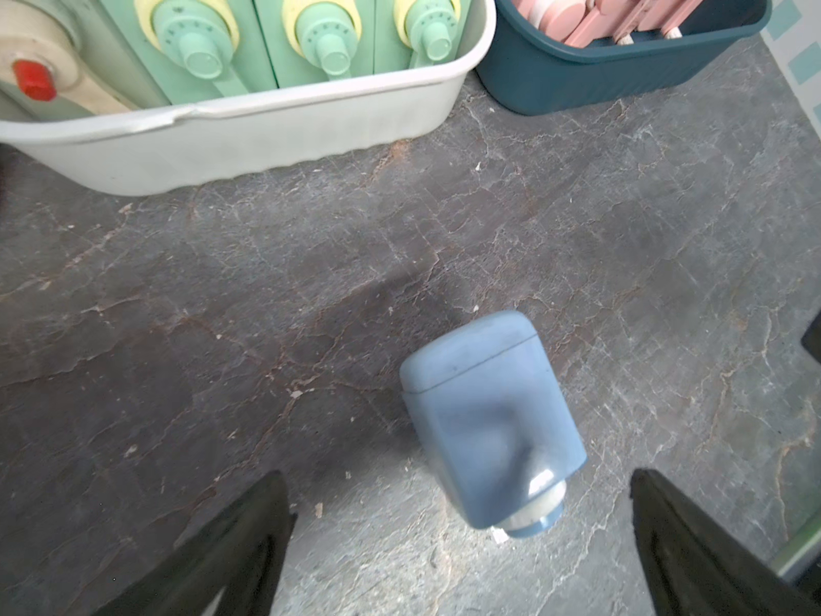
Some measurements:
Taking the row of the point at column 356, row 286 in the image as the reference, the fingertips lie below it.
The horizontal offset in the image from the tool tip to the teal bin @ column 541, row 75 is 2.1 inches to the right.
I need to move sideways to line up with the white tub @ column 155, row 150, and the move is 5.0 inches to the left.
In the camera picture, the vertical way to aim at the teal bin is up.
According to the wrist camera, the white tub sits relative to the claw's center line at 2.9 inches up.
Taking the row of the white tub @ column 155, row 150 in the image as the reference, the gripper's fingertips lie below it.
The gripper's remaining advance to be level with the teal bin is 7.2 inches.
